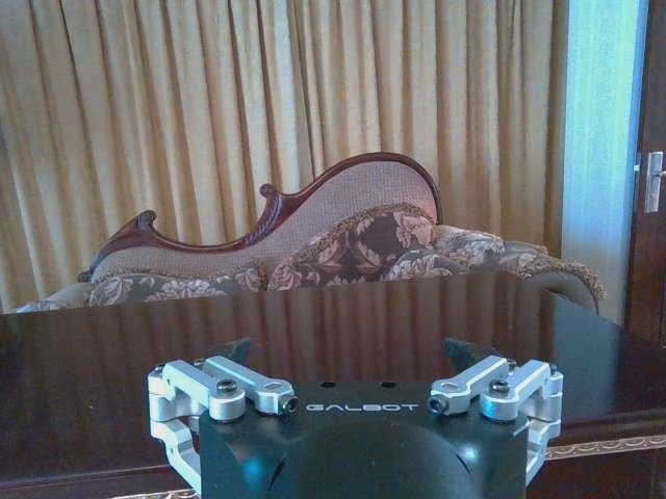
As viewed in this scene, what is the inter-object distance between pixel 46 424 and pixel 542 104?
2.832 metres

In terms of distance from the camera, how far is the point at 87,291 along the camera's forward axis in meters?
1.660

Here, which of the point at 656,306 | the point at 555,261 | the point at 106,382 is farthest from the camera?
the point at 656,306

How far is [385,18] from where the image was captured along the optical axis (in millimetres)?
2323

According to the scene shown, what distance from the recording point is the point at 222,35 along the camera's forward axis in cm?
223.4

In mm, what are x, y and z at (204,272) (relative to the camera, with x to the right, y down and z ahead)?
(-553, 96, 1812)

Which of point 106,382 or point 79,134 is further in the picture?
point 79,134

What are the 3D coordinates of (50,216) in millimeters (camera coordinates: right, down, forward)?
(-1620, -201, 2348)

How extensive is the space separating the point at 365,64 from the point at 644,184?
59.84 inches

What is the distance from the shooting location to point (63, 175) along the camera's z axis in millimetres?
2314

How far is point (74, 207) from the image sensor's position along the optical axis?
235.7 centimetres

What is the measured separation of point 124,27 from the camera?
2193 millimetres

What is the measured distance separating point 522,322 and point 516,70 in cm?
240.9

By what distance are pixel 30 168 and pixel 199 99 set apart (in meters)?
1.039

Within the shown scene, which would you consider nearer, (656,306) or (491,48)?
(656,306)

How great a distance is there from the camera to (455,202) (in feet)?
8.346

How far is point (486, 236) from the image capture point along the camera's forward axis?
1546 mm

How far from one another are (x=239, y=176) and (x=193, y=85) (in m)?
0.557

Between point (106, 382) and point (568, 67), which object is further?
point (568, 67)

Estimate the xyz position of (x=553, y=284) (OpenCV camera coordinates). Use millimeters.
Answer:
(617, 91, 1111)

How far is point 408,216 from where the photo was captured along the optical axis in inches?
65.75

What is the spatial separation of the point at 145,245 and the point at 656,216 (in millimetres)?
2182

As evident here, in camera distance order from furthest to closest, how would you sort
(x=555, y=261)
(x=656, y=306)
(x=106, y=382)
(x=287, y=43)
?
(x=287, y=43), (x=656, y=306), (x=555, y=261), (x=106, y=382)
